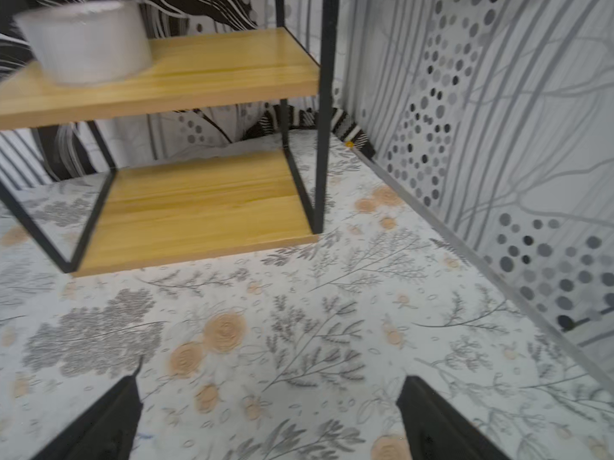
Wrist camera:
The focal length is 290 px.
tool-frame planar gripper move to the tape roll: left by 15 cm and up by 11 cm
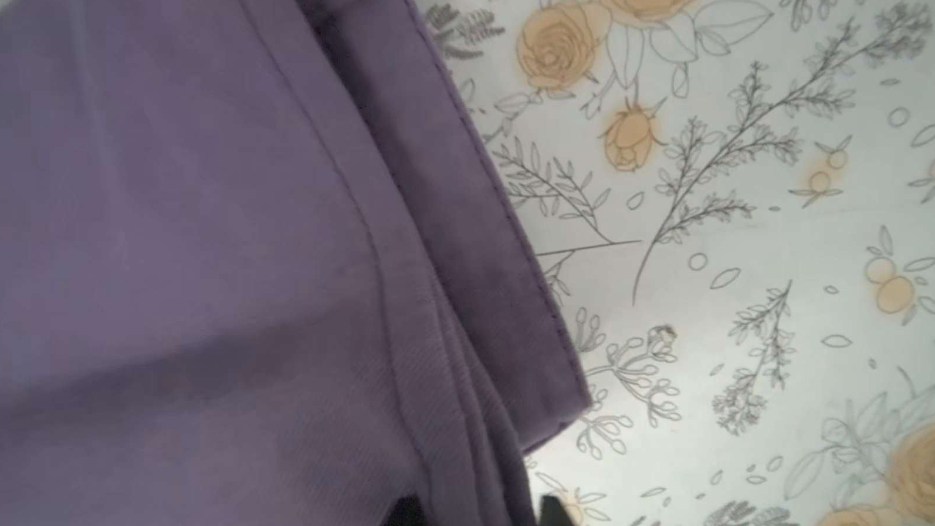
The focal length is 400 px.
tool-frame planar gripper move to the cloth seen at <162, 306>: left by 9 cm and up by 3 cm
